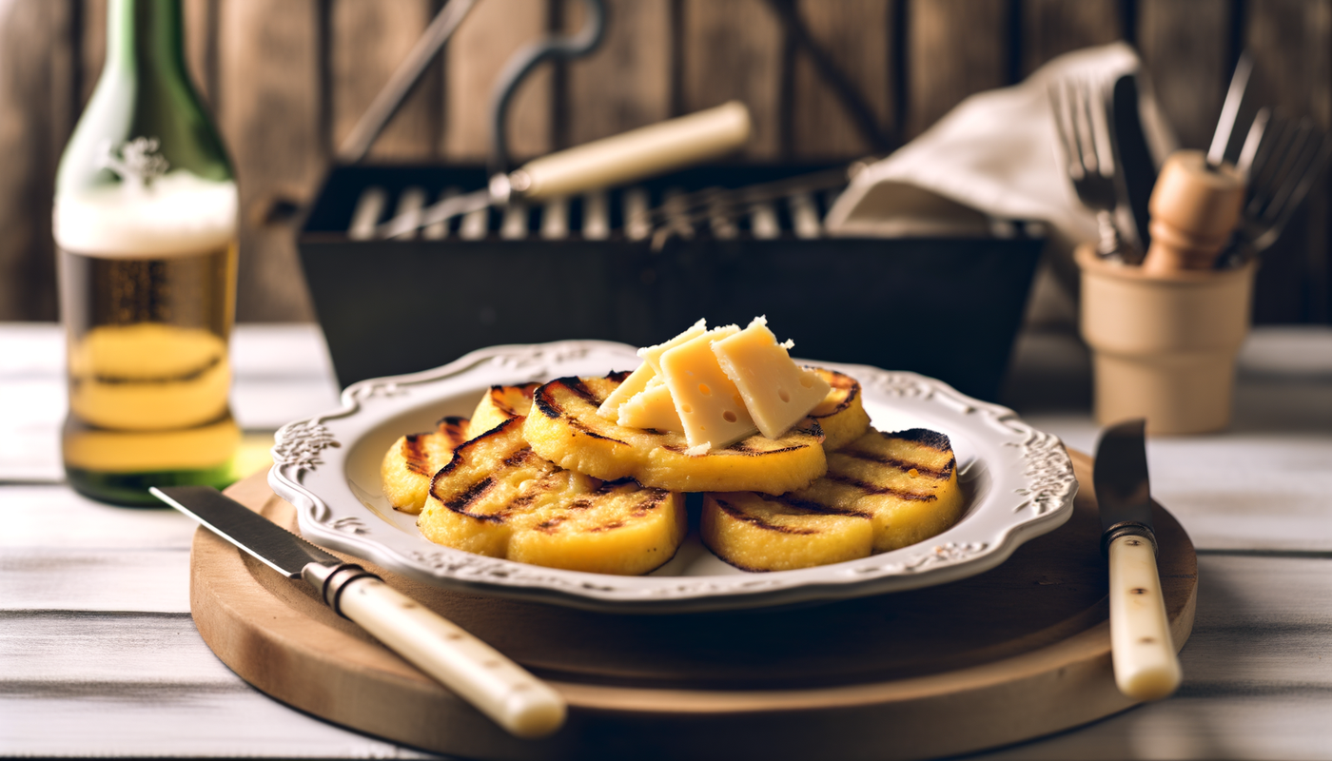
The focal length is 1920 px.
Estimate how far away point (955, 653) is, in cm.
61.7
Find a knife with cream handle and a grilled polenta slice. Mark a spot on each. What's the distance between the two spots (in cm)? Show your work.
Knife with cream handle: at (385, 614), depth ≈ 60.4 cm
Grilled polenta slice: at (663, 451), depth ≈ 66.1 cm
Difference in the image plane ≈ 10.1 cm
Depth difference = 66.1 − 60.4 = 5.7 cm
Total distance = √(difference in the image plane² + depth difference²) = √(10.1² + 5.7²) = 11.6 cm
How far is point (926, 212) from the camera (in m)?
1.024
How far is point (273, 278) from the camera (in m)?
1.350
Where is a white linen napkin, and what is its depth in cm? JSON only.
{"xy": [992, 163], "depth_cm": 102.5}
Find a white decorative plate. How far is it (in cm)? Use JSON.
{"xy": [695, 575], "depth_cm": 65.5}
